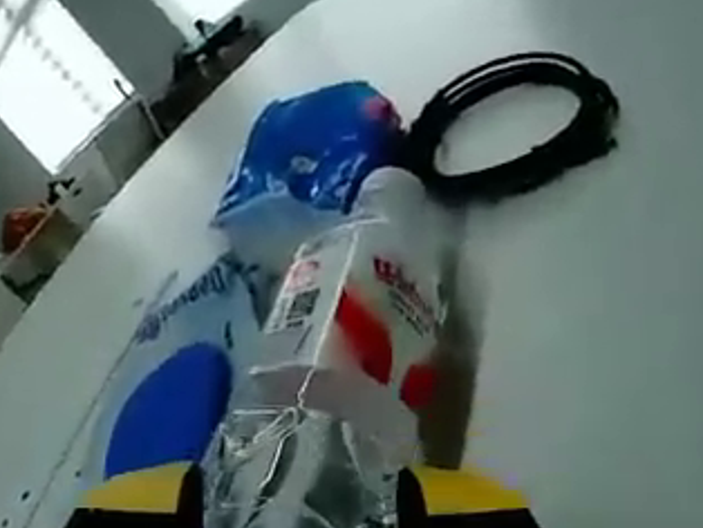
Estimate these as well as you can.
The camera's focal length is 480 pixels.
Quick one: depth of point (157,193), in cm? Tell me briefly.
Point (157,193) is at a depth of 73.3 cm.

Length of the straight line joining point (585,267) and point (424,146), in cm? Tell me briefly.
A string stretched from point (585,267) to point (424,146) would measure 15.4 cm.

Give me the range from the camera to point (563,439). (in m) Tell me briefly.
The estimated depth of point (563,439) from the camera is 0.134 m.

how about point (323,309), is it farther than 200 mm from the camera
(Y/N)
N

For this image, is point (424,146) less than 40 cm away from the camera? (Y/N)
Y

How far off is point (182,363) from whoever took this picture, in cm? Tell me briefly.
The camera is separated from point (182,363) by 25.6 cm.

